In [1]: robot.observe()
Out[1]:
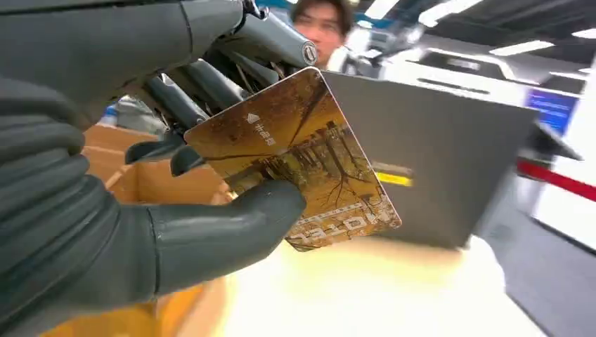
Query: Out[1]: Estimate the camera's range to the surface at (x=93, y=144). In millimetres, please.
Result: 318 millimeters
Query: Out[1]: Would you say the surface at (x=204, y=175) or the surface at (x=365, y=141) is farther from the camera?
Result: the surface at (x=365, y=141)
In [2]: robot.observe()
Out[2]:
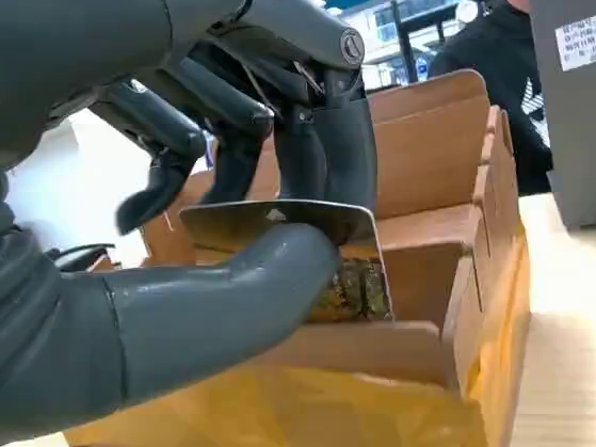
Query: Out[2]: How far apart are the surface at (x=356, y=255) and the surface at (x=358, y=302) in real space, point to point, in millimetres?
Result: 15 millimeters
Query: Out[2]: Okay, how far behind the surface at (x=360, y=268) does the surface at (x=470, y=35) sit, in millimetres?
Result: 721 millimeters
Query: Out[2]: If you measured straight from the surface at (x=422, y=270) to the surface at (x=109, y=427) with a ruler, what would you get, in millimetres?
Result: 158 millimeters
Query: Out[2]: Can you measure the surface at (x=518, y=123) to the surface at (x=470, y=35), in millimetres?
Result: 205 millimeters
